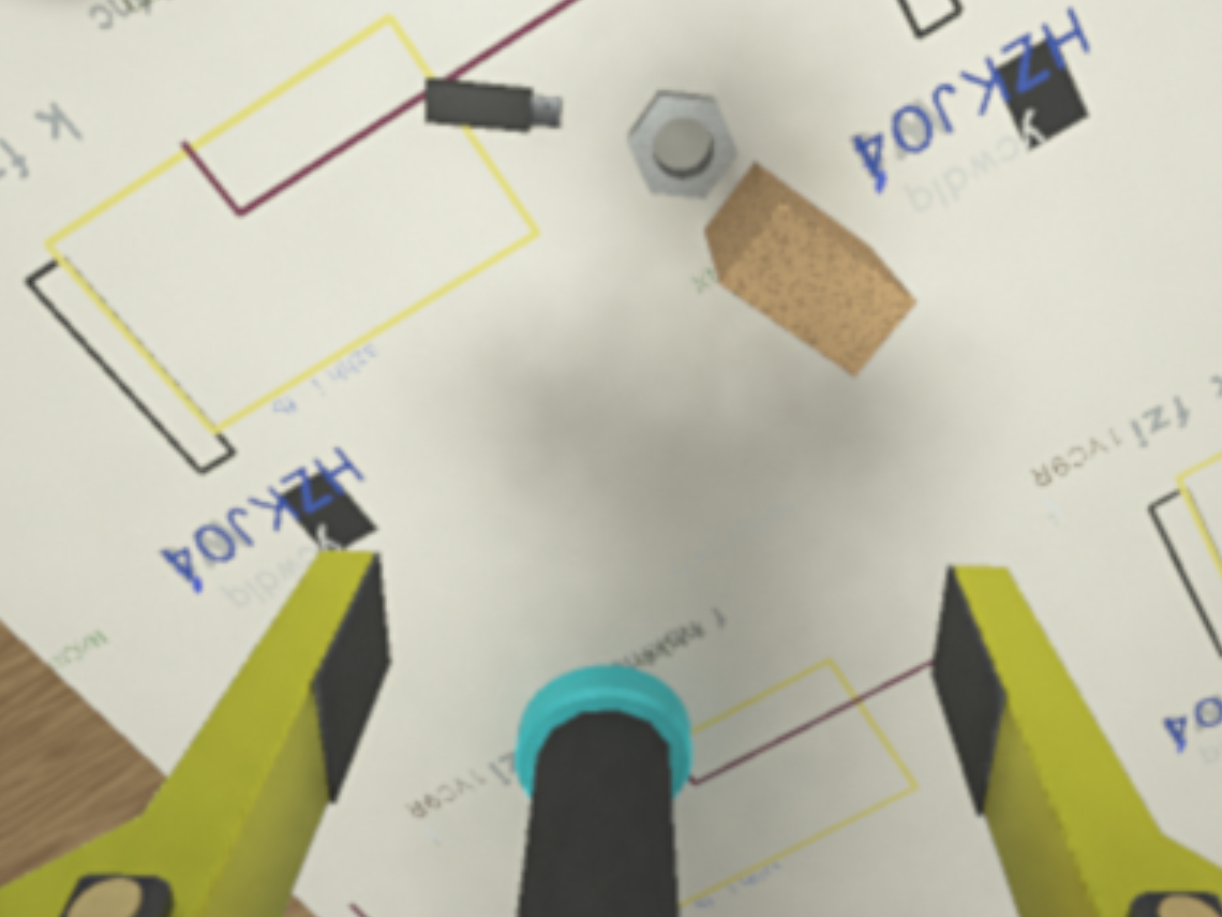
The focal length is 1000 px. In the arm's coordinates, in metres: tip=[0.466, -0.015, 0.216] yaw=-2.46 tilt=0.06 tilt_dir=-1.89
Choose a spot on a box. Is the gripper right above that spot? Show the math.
Box: at (805, 271)
Spot straight below the gripper: (637, 158)
Gap right in the picture ~ 0.059 m
Gap up in the picture ~ -0.029 m
Picture right, in the arm's axes = (cos(yaw), sin(yaw)) = (cos(-2.46), sin(-2.46)) = (-0.777, -0.630)
Picture up, in the arm's axes = (-sin(yaw), cos(yaw)) = (0.630, -0.777)
Move = gap right * picture right + gap up * picture up = 0.059 * (-0.777, -0.630) + (-0.029) * (0.630, -0.777) = (-0.064, -0.015) m
Target = tip + move = (0.466, -0.015) + (-0.064, -0.015) = (0.402, -0.030) m
Distance to move = sqrt((-0.064)**2 + (-0.015)**2) = 0.066 m
Lined up (within 0.02 m)? 0.066 >= 0.02, so no
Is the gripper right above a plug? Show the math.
Plug: at (490, 107)
Spot straight below the gripper: (637, 158)
Gap right in the picture ~ -0.059 m
Gap up in the picture ~ 0.017 m
Picture right, in the arm's axes = (cos(yaw), sin(yaw)) = (cos(-2.46), sin(-2.46)) = (-0.777, -0.630)
Picture up, in the arm's axes = (-sin(yaw), cos(yaw)) = (0.630, -0.777)
Move = gap right * picture right + gap up * picture up = -0.059 * (-0.777, -0.630) + 0.017 * (0.630, -0.777) = (0.057, 0.024) m
Target = tip + move = (0.466, -0.015) + (0.057, 0.024) = (0.523, 0.009) m
Distance to move = sqrt(0.057**2 + 0.024**2) = 0.062 m
Lined up (within 0.02 m)? 0.062 >= 0.02, so no
